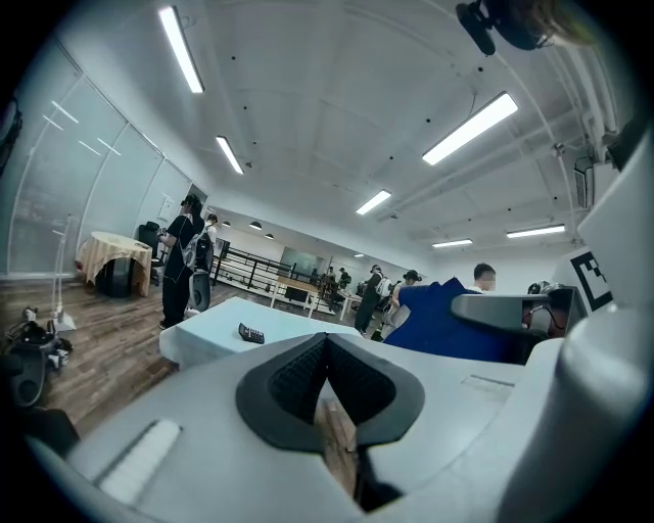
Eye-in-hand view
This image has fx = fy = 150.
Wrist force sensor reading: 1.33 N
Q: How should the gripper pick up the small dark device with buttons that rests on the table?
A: It should grasp the device gently by its sides and avoid pressing the buttons.
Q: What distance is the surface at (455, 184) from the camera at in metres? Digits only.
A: 2.23
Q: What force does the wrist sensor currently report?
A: 1.33 N
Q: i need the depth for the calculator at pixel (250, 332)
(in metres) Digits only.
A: 0.73
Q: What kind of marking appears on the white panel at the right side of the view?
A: A black-and-white square marker pattern
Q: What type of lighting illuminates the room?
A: The room is lit by bright, elongated white light fixtures on the ceiling.
